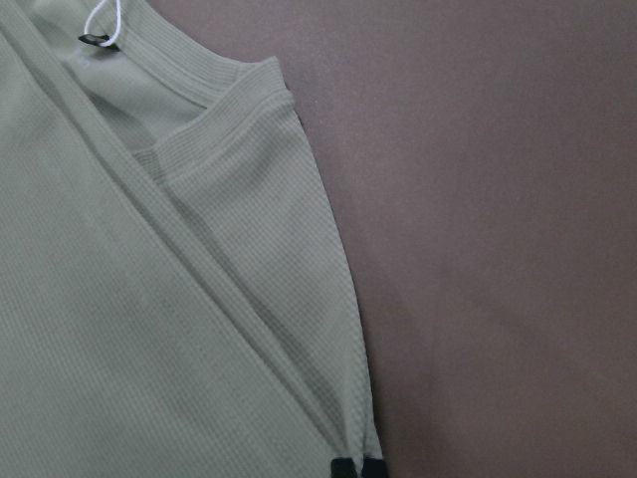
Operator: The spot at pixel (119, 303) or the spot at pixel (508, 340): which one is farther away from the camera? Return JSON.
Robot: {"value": "spot at pixel (119, 303)"}
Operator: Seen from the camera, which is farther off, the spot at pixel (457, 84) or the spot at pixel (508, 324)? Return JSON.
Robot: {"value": "spot at pixel (457, 84)"}
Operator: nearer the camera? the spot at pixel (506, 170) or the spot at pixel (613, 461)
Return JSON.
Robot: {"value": "spot at pixel (613, 461)"}
